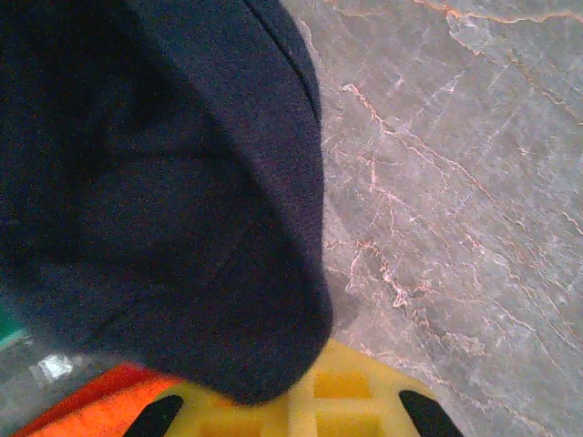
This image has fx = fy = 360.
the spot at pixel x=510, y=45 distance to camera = 18.3 cm
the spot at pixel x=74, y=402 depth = 16.9 cm
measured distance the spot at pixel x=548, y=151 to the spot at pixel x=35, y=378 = 27.8 cm
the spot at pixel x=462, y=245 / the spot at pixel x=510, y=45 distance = 10.7 cm
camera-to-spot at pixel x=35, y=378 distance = 17.1 cm
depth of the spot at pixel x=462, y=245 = 17.9 cm
